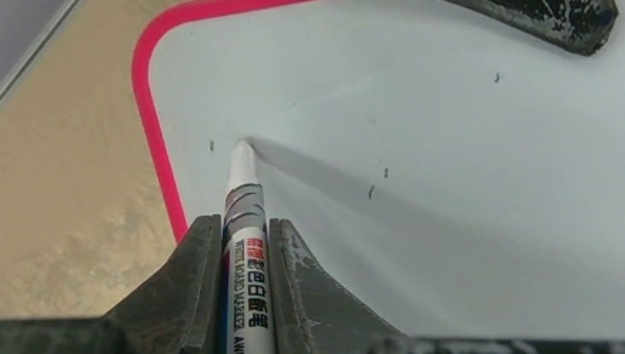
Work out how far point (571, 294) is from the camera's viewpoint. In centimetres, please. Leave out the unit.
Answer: 17.6
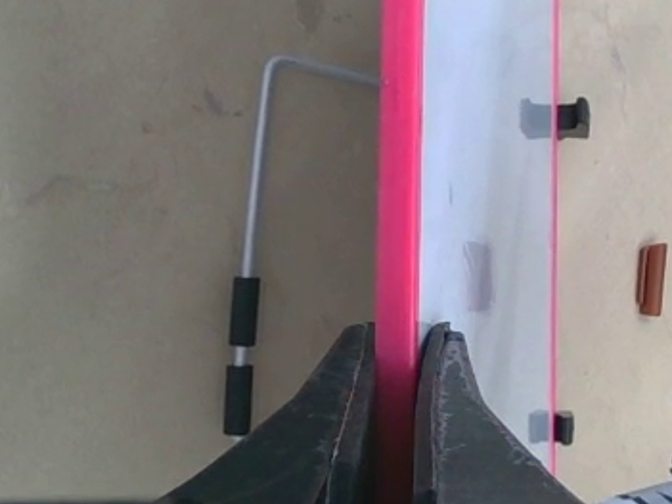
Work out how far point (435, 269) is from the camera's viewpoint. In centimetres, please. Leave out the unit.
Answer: 13.7
